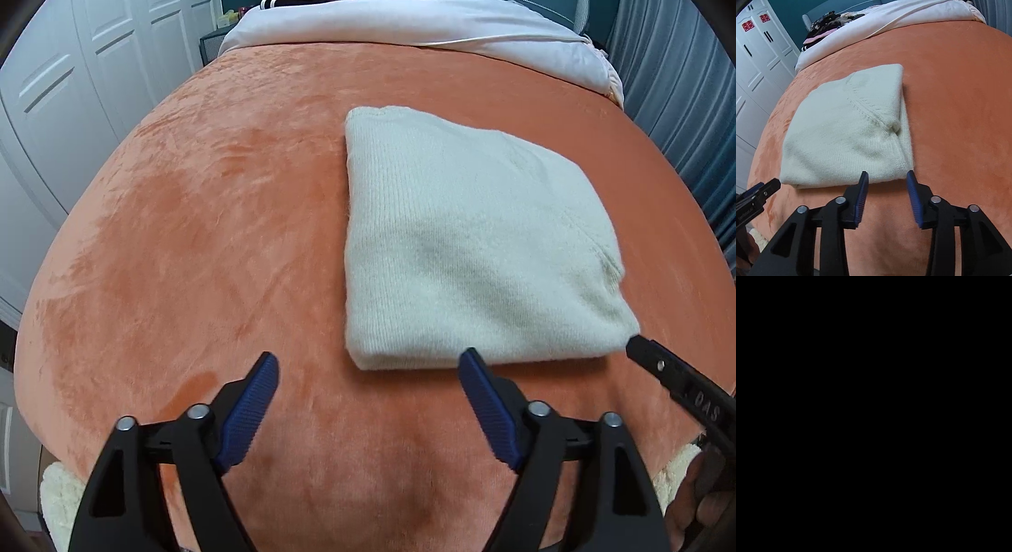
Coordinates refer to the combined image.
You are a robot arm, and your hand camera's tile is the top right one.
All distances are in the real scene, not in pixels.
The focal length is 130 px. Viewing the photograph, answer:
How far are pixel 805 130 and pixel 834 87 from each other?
12.2 centimetres

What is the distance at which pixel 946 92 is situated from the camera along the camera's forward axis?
0.764 feet

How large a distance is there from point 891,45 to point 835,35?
0.479 m

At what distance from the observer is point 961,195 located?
0.136 meters

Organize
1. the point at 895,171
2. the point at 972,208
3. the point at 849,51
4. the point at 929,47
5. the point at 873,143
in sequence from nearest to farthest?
the point at 972,208 → the point at 895,171 → the point at 873,143 → the point at 929,47 → the point at 849,51

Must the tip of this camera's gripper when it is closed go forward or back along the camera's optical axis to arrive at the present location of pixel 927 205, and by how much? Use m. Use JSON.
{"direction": "back", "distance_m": 0.056}

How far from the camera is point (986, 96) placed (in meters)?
0.191

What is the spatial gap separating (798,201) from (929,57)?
1.711 feet

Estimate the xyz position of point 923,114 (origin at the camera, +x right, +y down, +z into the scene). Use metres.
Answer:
(0.089, -0.042, 0.224)

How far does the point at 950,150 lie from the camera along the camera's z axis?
17.4cm

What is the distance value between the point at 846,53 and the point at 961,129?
71.0 centimetres

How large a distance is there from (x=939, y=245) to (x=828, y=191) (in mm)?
214

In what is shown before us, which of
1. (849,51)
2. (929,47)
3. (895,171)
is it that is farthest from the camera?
(849,51)

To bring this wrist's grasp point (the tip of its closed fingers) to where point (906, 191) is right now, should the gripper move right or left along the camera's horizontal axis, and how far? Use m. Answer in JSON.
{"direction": "right", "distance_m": 0.030}

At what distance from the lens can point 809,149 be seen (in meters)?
0.206

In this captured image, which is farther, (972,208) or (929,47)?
(929,47)

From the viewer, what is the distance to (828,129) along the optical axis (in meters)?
0.209

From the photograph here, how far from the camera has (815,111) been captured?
0.242m

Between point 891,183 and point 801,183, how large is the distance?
15.1cm

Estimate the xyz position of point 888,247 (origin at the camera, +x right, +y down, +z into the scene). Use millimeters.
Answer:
(15, 152, 134)

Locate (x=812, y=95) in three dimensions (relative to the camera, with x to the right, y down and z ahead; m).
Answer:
(-0.159, -0.107, 0.296)

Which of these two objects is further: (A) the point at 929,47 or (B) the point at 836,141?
(A) the point at 929,47

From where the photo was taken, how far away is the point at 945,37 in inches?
15.83

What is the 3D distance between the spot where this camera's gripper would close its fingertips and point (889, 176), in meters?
0.021

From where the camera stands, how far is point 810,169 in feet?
0.637

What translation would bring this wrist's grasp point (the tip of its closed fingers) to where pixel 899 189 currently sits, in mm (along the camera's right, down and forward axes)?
(21, 32, 48)

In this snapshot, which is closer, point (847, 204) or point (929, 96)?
point (847, 204)
